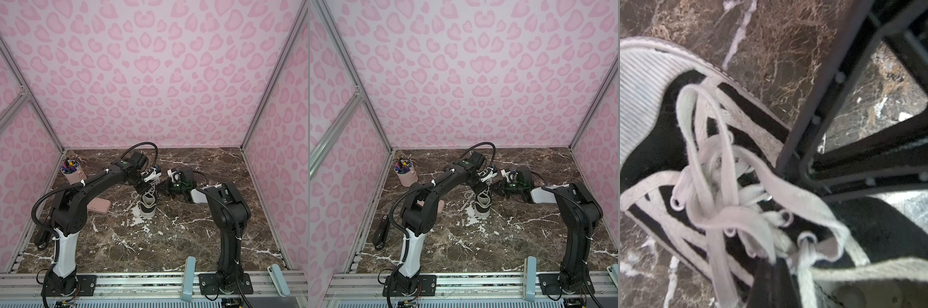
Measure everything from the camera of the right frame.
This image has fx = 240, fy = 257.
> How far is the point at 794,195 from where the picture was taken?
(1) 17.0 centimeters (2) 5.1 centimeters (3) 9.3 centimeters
3
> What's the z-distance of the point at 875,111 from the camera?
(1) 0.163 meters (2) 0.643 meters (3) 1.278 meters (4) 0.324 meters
1
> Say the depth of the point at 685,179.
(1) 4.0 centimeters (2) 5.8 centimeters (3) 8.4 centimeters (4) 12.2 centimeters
4
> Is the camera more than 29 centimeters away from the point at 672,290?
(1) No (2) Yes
1
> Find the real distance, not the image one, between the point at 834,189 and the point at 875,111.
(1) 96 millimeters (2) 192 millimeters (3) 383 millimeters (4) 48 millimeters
1
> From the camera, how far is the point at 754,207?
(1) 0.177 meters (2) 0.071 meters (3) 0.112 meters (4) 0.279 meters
3
